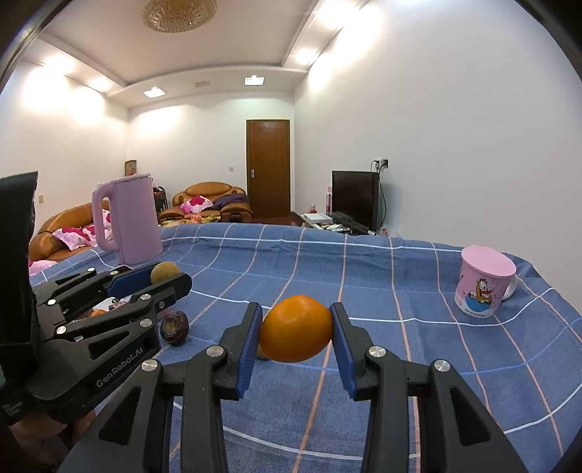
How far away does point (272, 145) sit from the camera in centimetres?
413.0

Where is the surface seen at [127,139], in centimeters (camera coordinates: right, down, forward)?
(-346.5, -232.2, 326.0)

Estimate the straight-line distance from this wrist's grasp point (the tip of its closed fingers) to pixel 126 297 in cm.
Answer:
13.2

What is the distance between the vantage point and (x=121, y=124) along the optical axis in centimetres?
293.7

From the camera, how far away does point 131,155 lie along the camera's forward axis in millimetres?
3407

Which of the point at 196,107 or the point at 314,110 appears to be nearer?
the point at 314,110

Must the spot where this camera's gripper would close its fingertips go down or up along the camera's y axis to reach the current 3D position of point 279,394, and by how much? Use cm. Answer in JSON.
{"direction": "down", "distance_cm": 9.2}

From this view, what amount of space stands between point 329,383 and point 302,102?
423.4cm

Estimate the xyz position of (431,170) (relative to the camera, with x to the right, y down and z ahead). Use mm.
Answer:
(816, -473, 1078)

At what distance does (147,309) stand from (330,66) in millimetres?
3095

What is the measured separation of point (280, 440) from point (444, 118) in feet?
4.669

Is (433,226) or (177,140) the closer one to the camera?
(433,226)

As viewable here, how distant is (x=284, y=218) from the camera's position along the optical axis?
4496mm

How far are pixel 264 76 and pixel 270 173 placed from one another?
198.0 cm

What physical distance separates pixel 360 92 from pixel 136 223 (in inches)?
82.48

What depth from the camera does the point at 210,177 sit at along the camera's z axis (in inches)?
157.47

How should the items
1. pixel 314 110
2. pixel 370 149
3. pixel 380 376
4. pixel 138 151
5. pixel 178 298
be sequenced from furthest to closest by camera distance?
pixel 138 151
pixel 314 110
pixel 370 149
pixel 178 298
pixel 380 376

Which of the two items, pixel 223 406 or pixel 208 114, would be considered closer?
pixel 223 406

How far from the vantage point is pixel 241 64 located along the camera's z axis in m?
2.624

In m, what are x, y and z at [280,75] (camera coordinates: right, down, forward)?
(-0.235, -3.080, 3.044)

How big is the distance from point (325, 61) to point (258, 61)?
47.08 inches

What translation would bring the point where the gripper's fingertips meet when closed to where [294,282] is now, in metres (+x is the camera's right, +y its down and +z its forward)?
(0.000, 0.018, 0.250)

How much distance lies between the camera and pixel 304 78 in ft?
10.139

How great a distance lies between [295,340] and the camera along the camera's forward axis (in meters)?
0.100

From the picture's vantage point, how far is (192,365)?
0.219 ft

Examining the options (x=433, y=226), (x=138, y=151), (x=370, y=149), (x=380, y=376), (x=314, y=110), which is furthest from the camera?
(x=138, y=151)

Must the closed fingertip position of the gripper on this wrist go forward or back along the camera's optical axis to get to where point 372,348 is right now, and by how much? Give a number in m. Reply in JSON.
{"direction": "back", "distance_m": 0.052}
